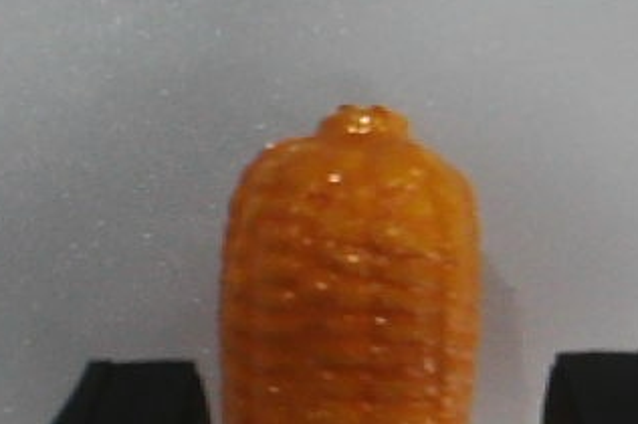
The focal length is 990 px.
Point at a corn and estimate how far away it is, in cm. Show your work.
Position in the image: (352, 261)
Edges: (224, 387), (470, 388)
Apparent size = √((470 − 224)² + (388 − 387)²) = 246 px
Real size ≈ 3.9 cm
Distance = focal length × real size ÷ apparent size = 990 × 3.9 ÷ 246 = 15.7 cm
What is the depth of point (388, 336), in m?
0.152
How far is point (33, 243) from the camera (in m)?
0.199
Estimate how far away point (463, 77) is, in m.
0.203
